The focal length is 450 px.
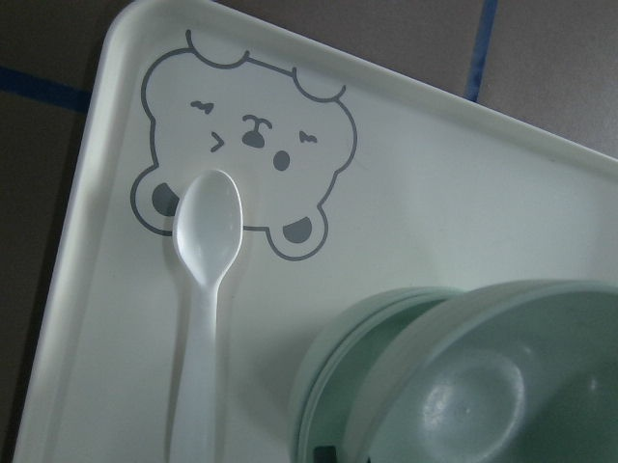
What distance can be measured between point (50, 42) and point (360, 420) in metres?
0.20

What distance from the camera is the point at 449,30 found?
0.27m

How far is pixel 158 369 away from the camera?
0.22 m

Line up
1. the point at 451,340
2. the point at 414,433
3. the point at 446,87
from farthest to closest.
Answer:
1. the point at 446,87
2. the point at 414,433
3. the point at 451,340

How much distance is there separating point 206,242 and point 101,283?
0.169 ft

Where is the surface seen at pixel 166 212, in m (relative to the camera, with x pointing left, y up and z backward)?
(0.070, 0.011, -0.219)

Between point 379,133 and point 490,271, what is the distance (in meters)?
0.12

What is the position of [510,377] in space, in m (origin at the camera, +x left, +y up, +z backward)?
(-0.087, -0.062, -0.194)

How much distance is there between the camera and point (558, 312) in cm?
17.8

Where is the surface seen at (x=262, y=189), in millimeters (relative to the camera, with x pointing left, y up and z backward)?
(25, 23, -234)

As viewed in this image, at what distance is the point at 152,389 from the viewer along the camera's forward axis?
0.22m

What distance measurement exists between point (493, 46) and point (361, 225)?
14.1cm

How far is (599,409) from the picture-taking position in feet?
0.61

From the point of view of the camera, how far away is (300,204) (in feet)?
0.80

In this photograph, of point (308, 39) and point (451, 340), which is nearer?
point (451, 340)

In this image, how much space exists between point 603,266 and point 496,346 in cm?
19.2

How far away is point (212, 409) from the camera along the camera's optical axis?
23.0 cm

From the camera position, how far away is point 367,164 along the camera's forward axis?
0.832ft

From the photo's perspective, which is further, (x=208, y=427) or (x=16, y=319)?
(x=208, y=427)

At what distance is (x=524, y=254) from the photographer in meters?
0.30

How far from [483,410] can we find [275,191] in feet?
0.47

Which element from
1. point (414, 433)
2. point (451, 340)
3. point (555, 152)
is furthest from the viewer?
point (555, 152)

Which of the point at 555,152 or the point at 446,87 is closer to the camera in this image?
the point at 446,87
